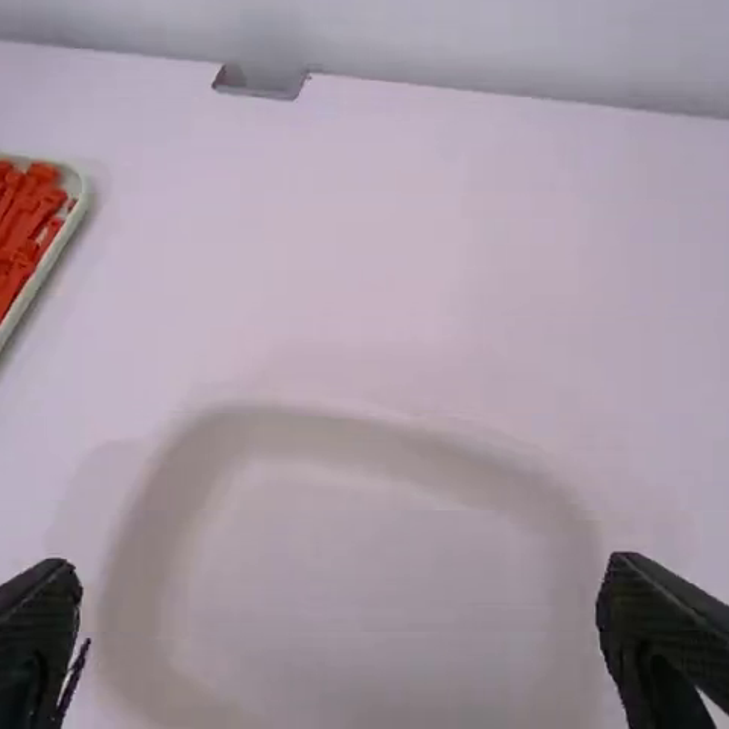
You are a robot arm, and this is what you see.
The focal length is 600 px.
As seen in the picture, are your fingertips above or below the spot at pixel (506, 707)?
The fingertips appear above the spot at pixel (506, 707) in the picture.

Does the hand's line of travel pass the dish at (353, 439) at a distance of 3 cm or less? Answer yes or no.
no

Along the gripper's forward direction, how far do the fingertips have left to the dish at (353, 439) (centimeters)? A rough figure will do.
Close to 15 cm.

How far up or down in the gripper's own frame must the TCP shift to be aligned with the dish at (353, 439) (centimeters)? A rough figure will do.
Shift 7 cm down.

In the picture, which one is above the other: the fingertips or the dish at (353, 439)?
In the picture, the dish at (353, 439) is above the fingertips.

